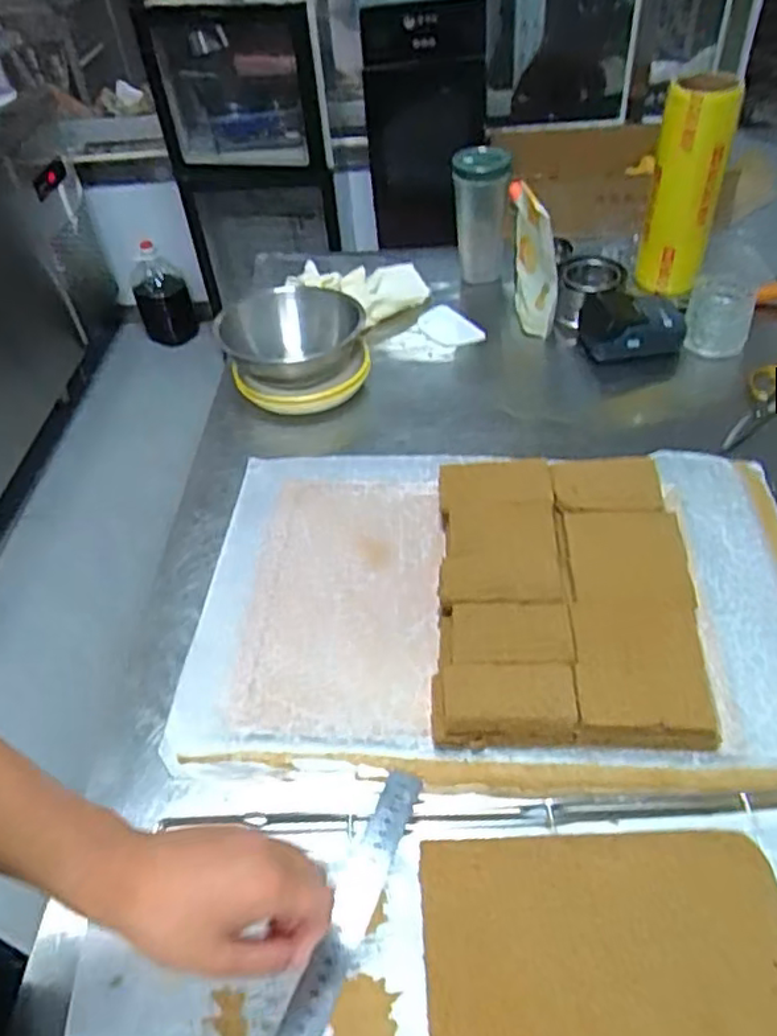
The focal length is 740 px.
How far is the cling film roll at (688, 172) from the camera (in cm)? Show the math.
Opposite edges: (709, 74), (664, 296)
Real size ≈ 30.7 cm
Apparent size = √((709 − 664)² + (296 − 74)²) = 227 px
Depth = focal length × real size ÷ apparent size = 740 × 30.7 ÷ 227 = 100.1 cm
